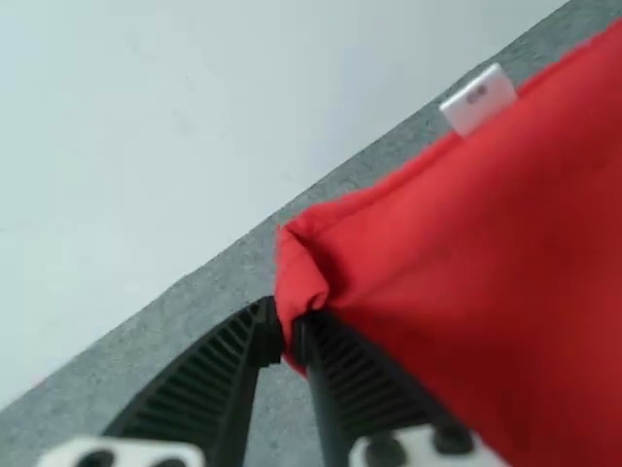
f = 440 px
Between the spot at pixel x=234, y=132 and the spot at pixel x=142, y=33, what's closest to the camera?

The spot at pixel x=142, y=33.

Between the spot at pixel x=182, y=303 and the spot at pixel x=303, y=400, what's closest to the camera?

The spot at pixel x=303, y=400.

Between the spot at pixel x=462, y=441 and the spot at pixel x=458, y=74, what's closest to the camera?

The spot at pixel x=462, y=441.

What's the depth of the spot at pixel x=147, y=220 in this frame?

17.7 inches.

